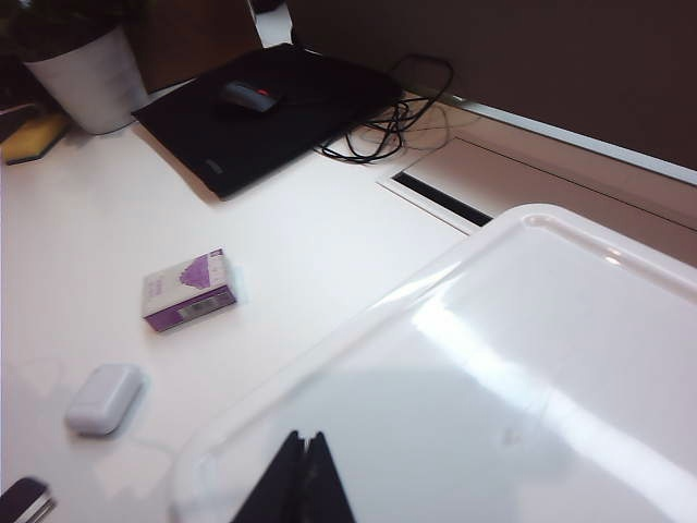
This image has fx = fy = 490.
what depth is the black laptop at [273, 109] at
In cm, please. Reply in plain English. That's 66.0 centimetres.
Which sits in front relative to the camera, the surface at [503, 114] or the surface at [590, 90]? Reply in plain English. It looks like the surface at [590, 90] is nearer.
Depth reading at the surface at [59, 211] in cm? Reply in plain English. About 64.8 centimetres.
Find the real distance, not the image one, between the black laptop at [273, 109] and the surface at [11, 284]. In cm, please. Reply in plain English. They're about 37.2 centimetres apart.
